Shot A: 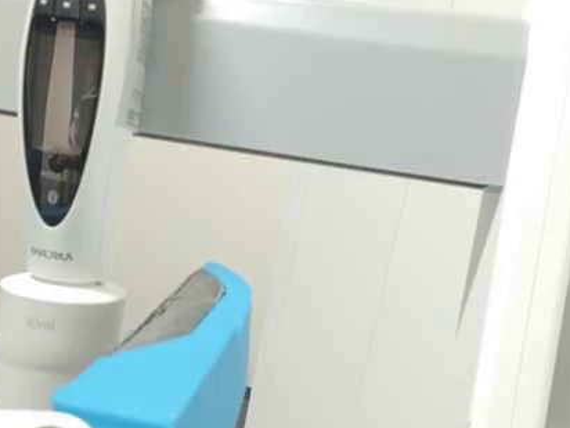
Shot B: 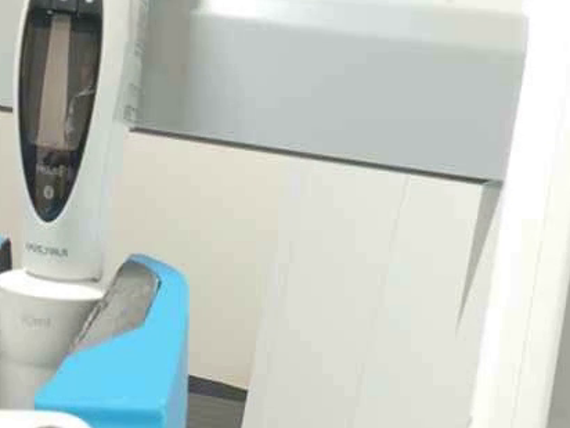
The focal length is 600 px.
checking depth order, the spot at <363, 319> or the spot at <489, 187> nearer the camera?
the spot at <489, 187>

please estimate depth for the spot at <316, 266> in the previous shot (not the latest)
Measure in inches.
15.9 in

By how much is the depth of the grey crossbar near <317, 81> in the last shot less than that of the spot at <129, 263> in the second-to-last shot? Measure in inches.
33.3 in

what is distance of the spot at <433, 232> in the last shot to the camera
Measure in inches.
11.4 in

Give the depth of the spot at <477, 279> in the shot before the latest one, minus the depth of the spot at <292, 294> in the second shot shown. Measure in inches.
-9.4 in

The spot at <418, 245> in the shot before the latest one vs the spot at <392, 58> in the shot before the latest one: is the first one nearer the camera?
no

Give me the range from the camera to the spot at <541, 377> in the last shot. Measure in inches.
6.8 in

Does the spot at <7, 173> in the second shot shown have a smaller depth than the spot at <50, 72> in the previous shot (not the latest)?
no

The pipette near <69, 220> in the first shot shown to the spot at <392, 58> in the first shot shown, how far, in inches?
4.2 in

